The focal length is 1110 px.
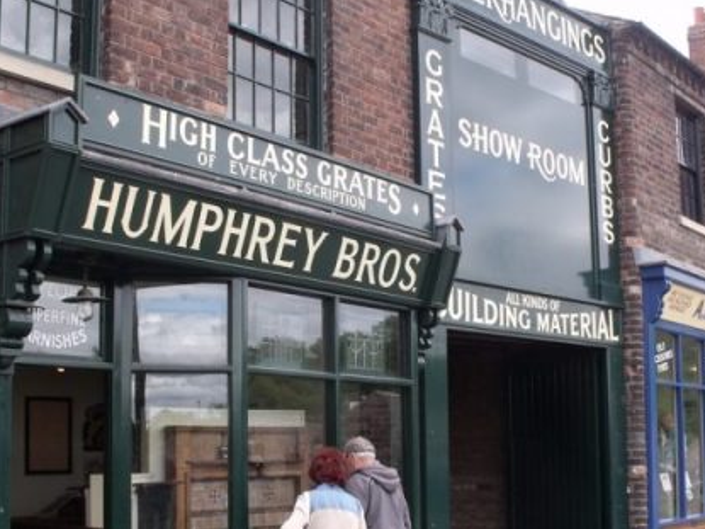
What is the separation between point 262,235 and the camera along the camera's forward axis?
7535 mm

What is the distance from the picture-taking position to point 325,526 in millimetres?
6533

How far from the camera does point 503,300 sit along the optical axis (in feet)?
34.9

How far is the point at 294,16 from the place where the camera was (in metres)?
8.96

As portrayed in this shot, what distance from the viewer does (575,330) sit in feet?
38.0

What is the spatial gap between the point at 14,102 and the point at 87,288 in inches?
46.7

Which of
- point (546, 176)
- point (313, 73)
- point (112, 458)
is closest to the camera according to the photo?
point (112, 458)

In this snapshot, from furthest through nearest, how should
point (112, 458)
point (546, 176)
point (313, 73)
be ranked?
point (546, 176) → point (313, 73) → point (112, 458)

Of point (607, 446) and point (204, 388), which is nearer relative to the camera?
point (204, 388)

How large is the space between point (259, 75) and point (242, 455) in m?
2.95

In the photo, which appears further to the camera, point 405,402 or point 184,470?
point 405,402

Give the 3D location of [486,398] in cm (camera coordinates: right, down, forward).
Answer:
(155, 155, 1282)

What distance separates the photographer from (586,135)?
12355 mm

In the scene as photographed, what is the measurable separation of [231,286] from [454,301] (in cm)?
301

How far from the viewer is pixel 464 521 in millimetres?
12851

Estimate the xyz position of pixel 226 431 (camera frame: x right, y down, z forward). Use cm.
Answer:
(-85, 112, 744)

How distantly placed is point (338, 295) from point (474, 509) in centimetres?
536

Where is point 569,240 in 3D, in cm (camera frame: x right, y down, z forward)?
(231, -25, 1187)

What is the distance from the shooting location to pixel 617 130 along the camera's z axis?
12692mm

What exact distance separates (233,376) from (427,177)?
10.5ft

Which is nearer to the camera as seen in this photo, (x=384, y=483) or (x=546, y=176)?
(x=384, y=483)

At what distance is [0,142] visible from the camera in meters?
6.39

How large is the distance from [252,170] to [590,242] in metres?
5.59
